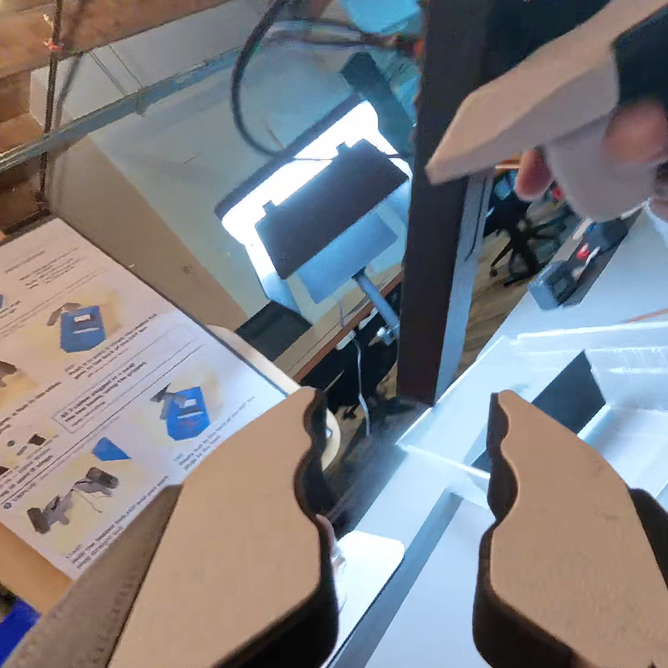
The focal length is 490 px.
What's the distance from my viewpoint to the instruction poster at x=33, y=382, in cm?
The camera is 57 centimeters from the instruction poster at x=33, y=382.
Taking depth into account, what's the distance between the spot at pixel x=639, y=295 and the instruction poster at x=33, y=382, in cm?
About 80 centimeters apart.
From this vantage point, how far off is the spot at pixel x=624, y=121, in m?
Close to 0.14 meters.
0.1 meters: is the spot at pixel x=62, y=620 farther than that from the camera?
No.
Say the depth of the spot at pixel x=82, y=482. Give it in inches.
Somewhere near 21 inches.
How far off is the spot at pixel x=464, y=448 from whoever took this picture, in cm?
Depth: 65 centimeters.
